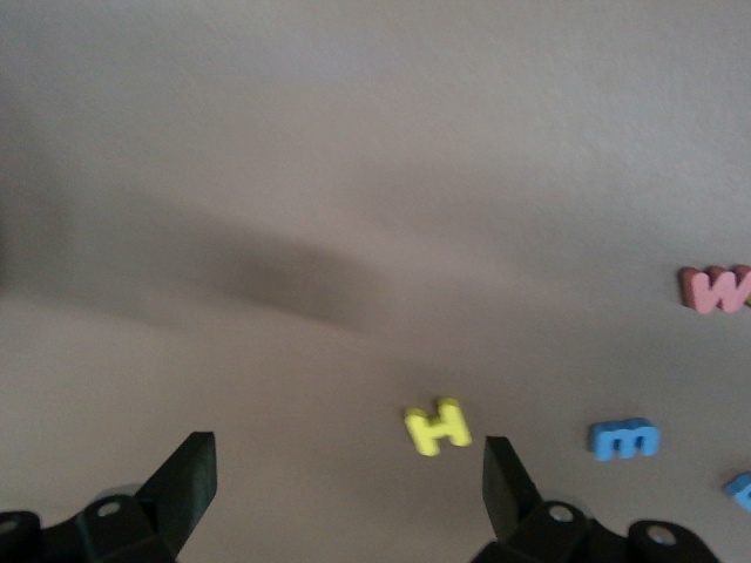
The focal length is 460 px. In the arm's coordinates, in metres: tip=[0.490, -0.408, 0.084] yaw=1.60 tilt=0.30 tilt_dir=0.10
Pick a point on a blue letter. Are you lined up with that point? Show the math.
Blue letter: at (624, 439)
Going straight down, the gripper lands at: (355, 338)
Offset right in the image ≈ 0.159 m
Offset up in the image ≈ -0.072 m
Image right, in the arm's axes = (cos(yaw), sin(yaw)) = (cos(1.60), sin(1.60)) = (-0.029, 1.000)
Image up, in the arm's axes = (-sin(yaw), cos(yaw)) = (-1.000, -0.029)
Move = offset right × image right + offset up × image up = 0.159 × (-0.029, 1.000) + (-0.072) × (-1.000, -0.029) = (0.067, 0.161) m
Target = tip + move = (0.490, -0.408) + (0.067, 0.161) = (0.557, -0.247) m
Length of the move = √(0.067² + 0.161²) = 0.174 m
Lined up (within 0.02 m)? 0.174 ≥ 0.02, so no
